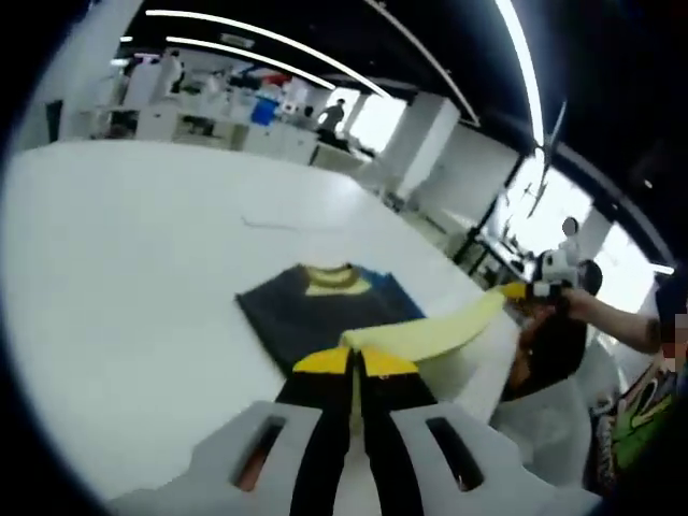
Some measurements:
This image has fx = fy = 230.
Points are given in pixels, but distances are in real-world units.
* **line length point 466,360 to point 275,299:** 15 inches
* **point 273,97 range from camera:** 177 inches
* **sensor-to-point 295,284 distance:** 15 inches
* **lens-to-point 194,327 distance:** 9 inches
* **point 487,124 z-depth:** 145 inches
